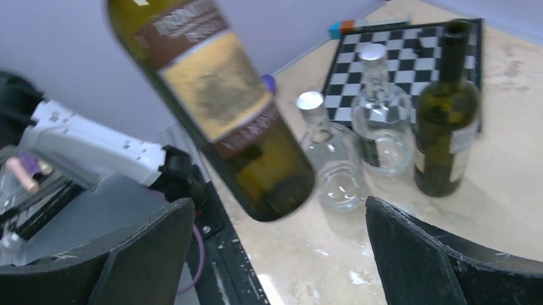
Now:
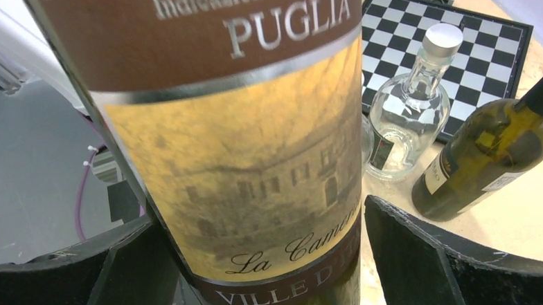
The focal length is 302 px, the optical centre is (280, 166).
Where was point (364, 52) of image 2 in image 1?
[348, 82]
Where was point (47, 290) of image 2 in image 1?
on the gripper
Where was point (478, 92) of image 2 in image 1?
hidden
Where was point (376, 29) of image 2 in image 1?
[352, 62]
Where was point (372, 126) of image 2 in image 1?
[358, 135]
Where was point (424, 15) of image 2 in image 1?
[387, 39]
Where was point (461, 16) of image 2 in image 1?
[419, 30]
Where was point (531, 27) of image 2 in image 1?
[481, 19]
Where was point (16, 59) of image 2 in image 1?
[100, 156]
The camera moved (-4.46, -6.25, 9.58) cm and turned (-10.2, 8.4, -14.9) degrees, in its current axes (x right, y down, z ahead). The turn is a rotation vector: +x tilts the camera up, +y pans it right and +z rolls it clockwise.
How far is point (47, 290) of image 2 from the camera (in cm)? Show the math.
Same point in image 1: it moves with the camera, so can't triangulate
Depth by eye ≈ 6.8 cm
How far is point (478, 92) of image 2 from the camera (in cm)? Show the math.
Same point in image 1: hidden, so can't triangulate
Depth by eye ≈ 50.7 cm
